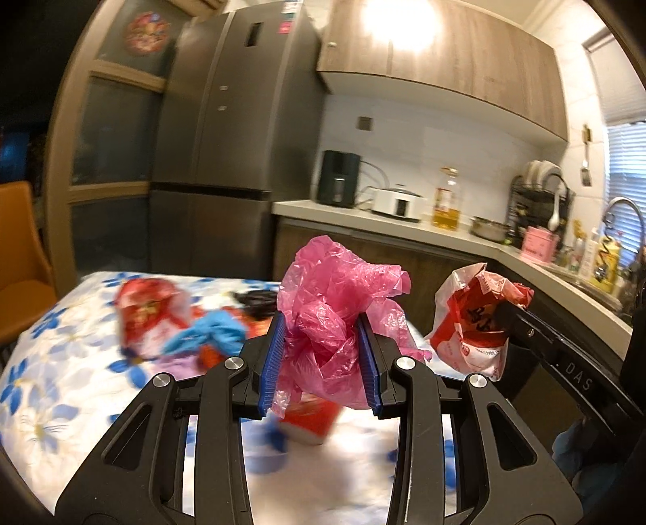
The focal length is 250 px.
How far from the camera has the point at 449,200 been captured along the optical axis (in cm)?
115.6

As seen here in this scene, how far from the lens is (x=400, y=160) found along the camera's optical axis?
1.367 m

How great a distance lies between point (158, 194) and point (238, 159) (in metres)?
0.527

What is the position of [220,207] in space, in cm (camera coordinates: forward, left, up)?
(94.6, 41.2, 20.5)

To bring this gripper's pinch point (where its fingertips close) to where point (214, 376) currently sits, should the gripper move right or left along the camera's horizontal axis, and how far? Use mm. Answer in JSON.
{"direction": "left", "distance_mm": 34}

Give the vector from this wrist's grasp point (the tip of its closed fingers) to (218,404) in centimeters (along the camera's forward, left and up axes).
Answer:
(-7.4, 2.9, -0.7)

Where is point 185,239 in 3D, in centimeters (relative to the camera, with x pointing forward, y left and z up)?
(103.0, 62.9, 8.3)

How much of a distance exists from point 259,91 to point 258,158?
29.2 cm

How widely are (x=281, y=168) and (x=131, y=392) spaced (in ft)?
3.200

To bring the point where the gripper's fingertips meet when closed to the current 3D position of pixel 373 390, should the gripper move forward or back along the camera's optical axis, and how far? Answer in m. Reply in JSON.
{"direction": "back", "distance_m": 0.059}

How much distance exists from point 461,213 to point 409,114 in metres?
0.706

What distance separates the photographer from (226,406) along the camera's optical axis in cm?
5.6

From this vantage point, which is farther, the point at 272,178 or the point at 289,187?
the point at 289,187

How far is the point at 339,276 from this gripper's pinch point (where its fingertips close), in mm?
28

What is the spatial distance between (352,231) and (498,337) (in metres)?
0.862

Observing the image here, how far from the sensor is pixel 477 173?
49.90 inches

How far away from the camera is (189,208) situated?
98.3 cm

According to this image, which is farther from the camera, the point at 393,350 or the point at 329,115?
the point at 329,115

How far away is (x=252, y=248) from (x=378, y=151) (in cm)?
97.3

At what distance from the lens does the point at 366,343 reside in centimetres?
9.1

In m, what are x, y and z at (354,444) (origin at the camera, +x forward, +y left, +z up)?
(0.210, -0.037, -0.203)

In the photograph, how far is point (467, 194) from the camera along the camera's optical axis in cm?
131.5

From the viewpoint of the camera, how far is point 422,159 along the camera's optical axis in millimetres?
1334

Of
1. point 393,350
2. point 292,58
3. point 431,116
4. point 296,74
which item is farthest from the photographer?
point 431,116

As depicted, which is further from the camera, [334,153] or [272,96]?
[334,153]

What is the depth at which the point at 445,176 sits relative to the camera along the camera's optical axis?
1.159 metres

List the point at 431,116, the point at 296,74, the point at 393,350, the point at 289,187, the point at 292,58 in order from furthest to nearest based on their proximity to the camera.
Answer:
the point at 431,116, the point at 289,187, the point at 296,74, the point at 292,58, the point at 393,350
